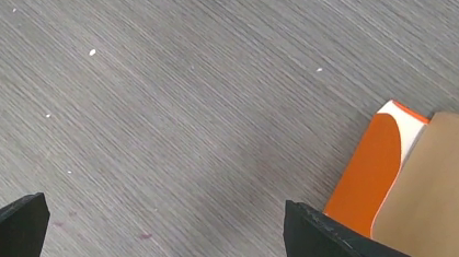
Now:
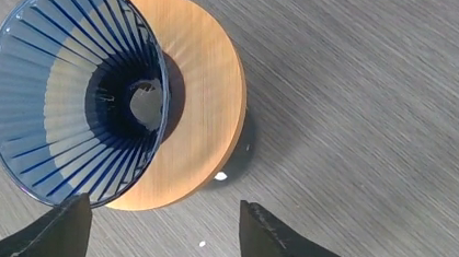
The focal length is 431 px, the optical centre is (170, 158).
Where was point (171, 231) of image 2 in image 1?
[59, 45]
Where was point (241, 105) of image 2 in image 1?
out of view
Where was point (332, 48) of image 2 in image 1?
out of view
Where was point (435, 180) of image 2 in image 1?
out of view
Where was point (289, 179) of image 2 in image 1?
out of view
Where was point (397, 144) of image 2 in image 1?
out of view
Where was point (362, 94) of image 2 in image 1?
out of view
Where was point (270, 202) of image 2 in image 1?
out of view
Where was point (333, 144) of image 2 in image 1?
out of view
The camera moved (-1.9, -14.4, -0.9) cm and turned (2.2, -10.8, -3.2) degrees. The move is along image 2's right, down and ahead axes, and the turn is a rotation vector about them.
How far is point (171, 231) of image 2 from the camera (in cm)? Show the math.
In image 1: (59, 45)
Lens distortion: small
Corrected for the turn = (59, 45) rotated by (-2.2, 10.8, 3.2) degrees = (149, 62)
Disparity in y = 62 - 231 = -169 px
Pixels from centre = 62 - 158 = -96 px
Depth = (focal length * move down - pixels from centre * move ahead) / disparity = (431 * (-14.4) - (-96) * (-0.9)) / (-169) = (-6206.4 - 86.4) / (-169) = -6292.8 / (-169) = 37.2 cm
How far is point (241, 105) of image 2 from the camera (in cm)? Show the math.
In image 1: out of view, so can't triangulate
Estimated depth ≈ 21.0 cm
